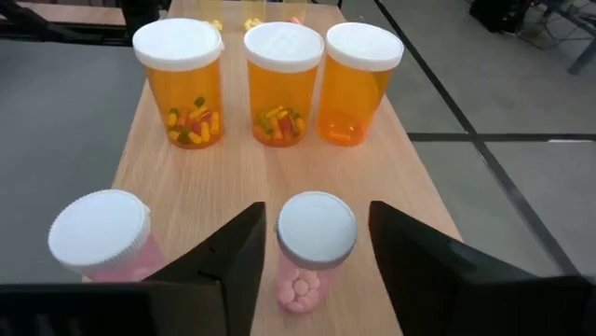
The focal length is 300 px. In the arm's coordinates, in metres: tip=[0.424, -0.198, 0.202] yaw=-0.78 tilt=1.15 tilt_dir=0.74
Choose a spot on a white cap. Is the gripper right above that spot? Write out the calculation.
White cap: pixel (284, 46)
Going straight down, the gripper lands at: (325, 217)
Error right in the picture ≈ -0.019 m
Error up in the picture ≈ 0.103 m
Picture right, in the arm's axes = (cos(yaw), sin(yaw)) = (cos(-0.78), sin(-0.78)) = (0.711, -0.703)
Picture up, in the arm's axes = (-sin(yaw), cos(yaw)) = (0.703, 0.711)
Move = error right · picture right + error up · picture up = -0.019 · (0.711, -0.703) + 0.103 · (0.703, 0.711) = (0.059, 0.087) m
Target = tip + move = (0.424, -0.198) + (0.059, 0.087) = (0.483, -0.111) m
Distance to move = √(0.059² + 0.087²) = 0.105 m
Lined up (within 0.02 m)? 0.105 ≥ 0.02, so no
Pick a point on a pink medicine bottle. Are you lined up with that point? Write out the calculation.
Pink medicine bottle: pixel (102, 243)
Going straight down, the gripper lands at: (325, 217)
Error right in the picture ≈ -0.069 m
Error up in the picture ≈ -0.017 m
Picture right, in the arm's axes = (cos(yaw), sin(yaw)) = (cos(-0.78), sin(-0.78)) = (0.711, -0.703)
Picture up, in the arm's axes = (-sin(yaw), cos(yaw)) = (0.703, 0.711)
Move = error right · picture right + error up · picture up = -0.069 · (0.711, -0.703) + (-0.017) · (0.703, 0.711) = (-0.061, 0.036) m
Target = tip + move = (0.424, -0.198) + (-0.061, 0.036) = (0.363, -0.162) m
Distance to move = √((-0.061)² + 0.036²) = 0.071 m
Lined up (within 0.02 m)? 0.071 ≥ 0.02, so no
